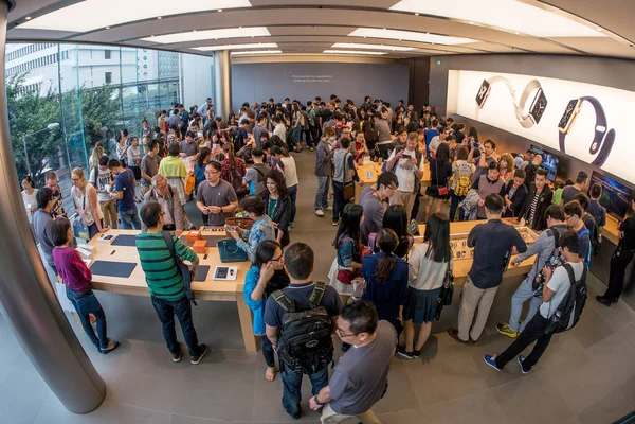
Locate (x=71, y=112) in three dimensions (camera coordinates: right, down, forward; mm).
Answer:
(-4584, -1843, 7809)

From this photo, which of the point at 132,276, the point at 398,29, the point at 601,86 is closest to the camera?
the point at 132,276

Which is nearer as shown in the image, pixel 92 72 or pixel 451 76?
pixel 92 72

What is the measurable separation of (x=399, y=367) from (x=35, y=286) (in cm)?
318

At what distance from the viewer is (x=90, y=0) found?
347cm

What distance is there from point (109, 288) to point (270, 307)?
2062 mm

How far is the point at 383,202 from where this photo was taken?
183 inches

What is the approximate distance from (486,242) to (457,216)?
3348 mm

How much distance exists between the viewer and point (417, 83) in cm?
1819

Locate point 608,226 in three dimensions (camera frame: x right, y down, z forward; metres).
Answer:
(4.26, 0.21, 6.14)

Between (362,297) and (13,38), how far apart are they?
17.9ft

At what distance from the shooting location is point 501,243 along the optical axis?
3869 mm

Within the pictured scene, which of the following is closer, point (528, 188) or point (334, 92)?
point (528, 188)

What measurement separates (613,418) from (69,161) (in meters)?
8.67

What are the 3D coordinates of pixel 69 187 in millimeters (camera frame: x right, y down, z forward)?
(-4528, -454, 7648)

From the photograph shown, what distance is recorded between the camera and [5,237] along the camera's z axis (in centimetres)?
276

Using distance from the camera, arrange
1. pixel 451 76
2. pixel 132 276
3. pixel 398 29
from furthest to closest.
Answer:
pixel 451 76, pixel 398 29, pixel 132 276

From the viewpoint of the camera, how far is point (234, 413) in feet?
11.7

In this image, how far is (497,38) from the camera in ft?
19.8

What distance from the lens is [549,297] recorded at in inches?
138

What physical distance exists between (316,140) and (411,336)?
10.1 meters

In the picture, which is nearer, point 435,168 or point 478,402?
point 478,402

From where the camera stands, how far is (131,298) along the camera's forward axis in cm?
513
